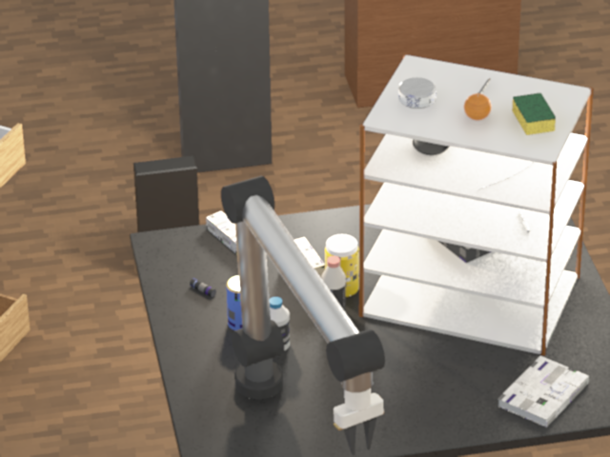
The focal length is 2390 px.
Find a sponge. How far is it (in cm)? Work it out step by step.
Location: (534, 113)
Edge pixels: (516, 116), (552, 111)
Size in the image = √((552 − 516)² + (116 − 111)²) = 36 px
Real size ≈ 8.3 cm
Distance from the camera = focal length × real size / size in the image = 2390 × 8.3 / 36 = 551.0 cm
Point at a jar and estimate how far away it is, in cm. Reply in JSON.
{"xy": [347, 258], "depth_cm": 565.6}
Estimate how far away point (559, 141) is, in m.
5.291
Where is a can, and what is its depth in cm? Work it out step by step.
Location: (416, 92)
Edge pixels: (398, 92), (435, 92)
Size in the image = 435 − 398 = 37 px
Real size ≈ 8.2 cm
Distance from the camera = focal length × real size / size in the image = 2390 × 8.2 / 37 = 529.7 cm
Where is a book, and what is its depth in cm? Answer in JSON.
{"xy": [543, 391], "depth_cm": 540.3}
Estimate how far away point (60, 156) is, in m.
7.570
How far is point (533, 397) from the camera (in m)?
5.387
